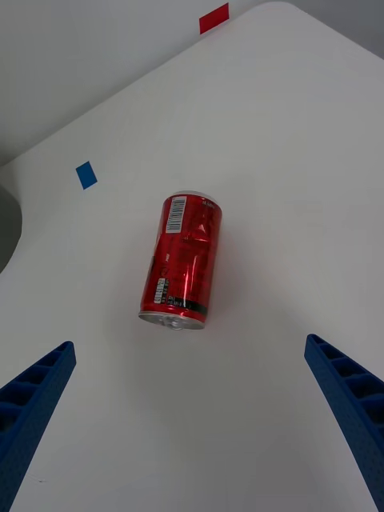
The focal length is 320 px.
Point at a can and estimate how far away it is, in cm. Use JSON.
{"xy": [180, 260], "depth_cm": 23.4}
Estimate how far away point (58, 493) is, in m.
0.241
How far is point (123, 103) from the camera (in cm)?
40.4
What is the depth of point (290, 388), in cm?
22.7
